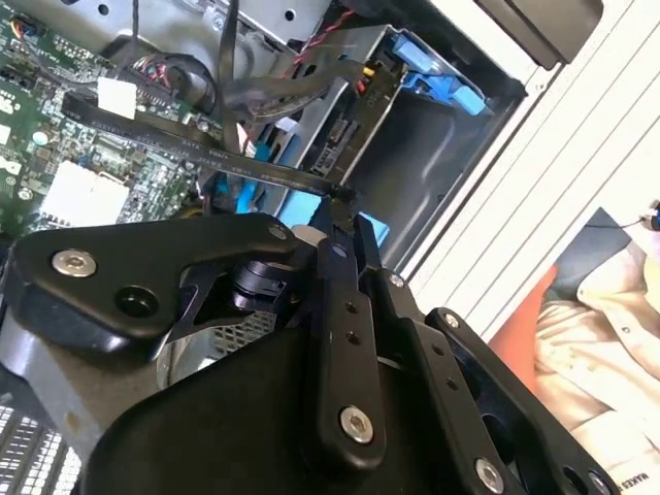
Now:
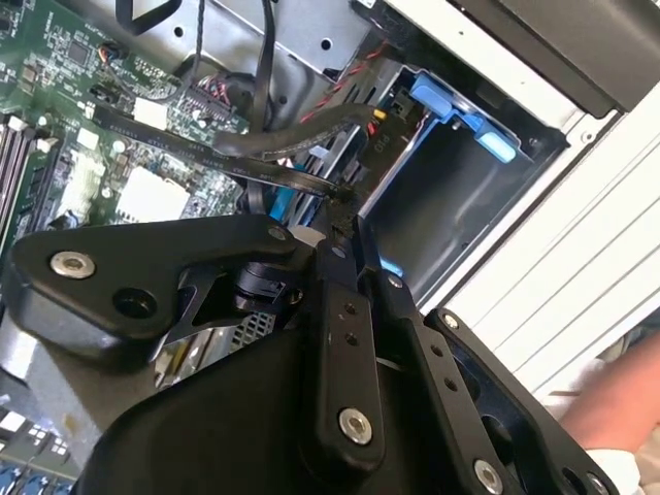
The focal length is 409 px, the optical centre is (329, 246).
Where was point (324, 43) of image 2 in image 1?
[288, 14]
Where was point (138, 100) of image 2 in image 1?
[62, 84]
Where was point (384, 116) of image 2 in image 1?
[373, 73]
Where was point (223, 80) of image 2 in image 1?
[162, 62]
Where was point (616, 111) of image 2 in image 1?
[560, 64]
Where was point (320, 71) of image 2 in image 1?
[284, 42]
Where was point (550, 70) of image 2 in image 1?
[513, 27]
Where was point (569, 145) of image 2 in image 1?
[527, 95]
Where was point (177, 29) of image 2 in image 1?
[102, 6]
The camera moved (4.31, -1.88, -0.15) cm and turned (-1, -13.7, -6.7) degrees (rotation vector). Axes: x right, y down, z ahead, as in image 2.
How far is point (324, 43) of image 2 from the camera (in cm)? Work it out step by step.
In image 1: (288, 14)
Lens distortion: small
Corrected for the turn = (288, 14) rotated by (1, 13.7, 6.7) degrees = (415, 4)
Shift in x = 415 - 324 = 91 px
Pixels from centre = 415 - 329 = 86 px
Depth = (focal length × move right - pixels from centre × move ahead) / shift = (409 × 4.31 - 86 × (-0.15)) / 91 = (1762.79 - (-12.9)) / 91 = 1775.69 / 91 = 19.5 cm
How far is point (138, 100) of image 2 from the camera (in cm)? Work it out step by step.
In image 1: (62, 84)
Lens distortion: small
Corrected for the turn = (62, 84) rotated by (1, 13.7, 6.7) degrees = (201, 72)
Shift in x = 201 - 138 = 63 px
Pixels from centre = 201 - 329 = -128 px
Depth = (focal length × move right - pixels from centre × move ahead) / shift = (409 × 4.31 - (-128) × (-0.15)) / 63 = (1762.79 - 19.2) / 63 = 1743.59 / 63 = 27.7 cm
